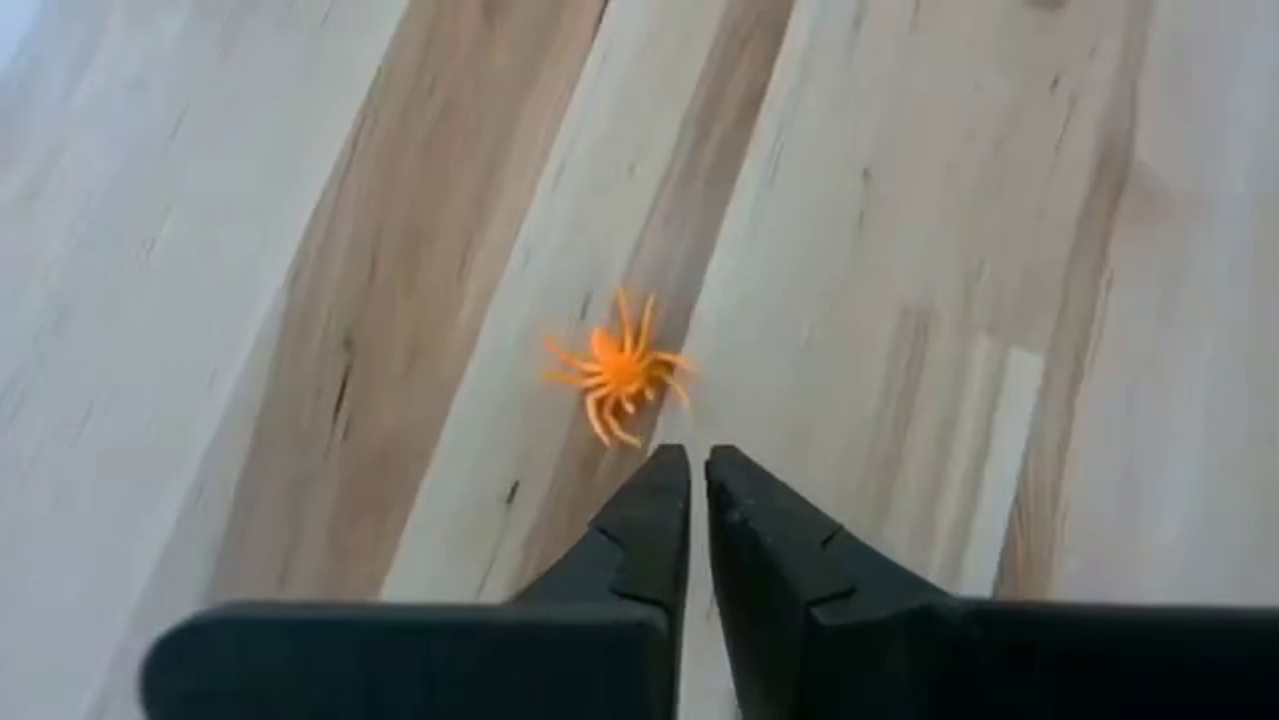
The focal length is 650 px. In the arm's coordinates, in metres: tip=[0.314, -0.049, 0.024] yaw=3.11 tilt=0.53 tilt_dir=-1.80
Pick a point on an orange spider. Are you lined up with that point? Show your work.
Orange spider: at (618, 371)
Going straight down, the gripper lands at: (671, 478)
Gap right in the picture ≈ -0.012 m
Gap up in the picture ≈ 0.024 m
Picture right, in the arm's axes = (cos(yaw), sin(yaw)) = (cos(3.11), sin(3.11)) = (-1.000, 0.032)
Picture up, in the arm's axes = (-sin(yaw), cos(yaw)) = (-0.032, -1.000)
Move = gap right × picture right + gap up × picture up = -0.012 × (-1.000, 0.032) + 0.024 × (-0.032, -1.000) = (0.011, -0.024) m
Goal = tip + move = (0.314, -0.049) + (0.011, -0.024) = (0.325, -0.073) m
Distance to move = √(0.011² + (-0.024)²) = 0.026 m
Lined up (within 0.02 m)? 0.026 ≥ 0.02, so no
